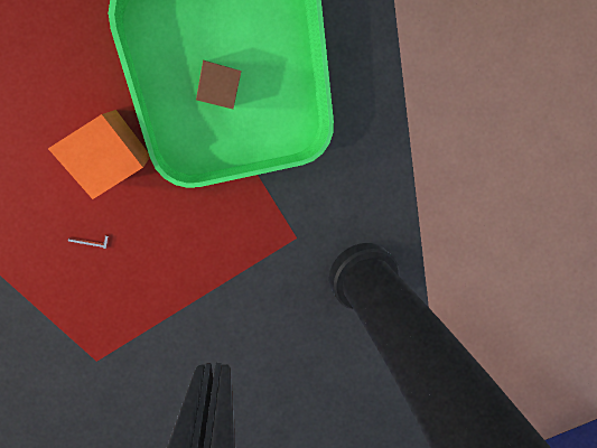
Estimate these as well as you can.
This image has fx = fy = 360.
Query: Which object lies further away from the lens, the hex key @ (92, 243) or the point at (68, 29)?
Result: The hex key @ (92, 243)
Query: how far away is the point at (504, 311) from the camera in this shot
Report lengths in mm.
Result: 1767 mm
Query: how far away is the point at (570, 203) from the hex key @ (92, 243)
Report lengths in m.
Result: 1.869 m
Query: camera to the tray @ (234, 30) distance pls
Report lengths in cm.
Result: 33.6 cm
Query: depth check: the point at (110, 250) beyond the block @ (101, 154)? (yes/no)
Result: Yes
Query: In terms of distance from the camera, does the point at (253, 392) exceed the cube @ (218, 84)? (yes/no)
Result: Yes
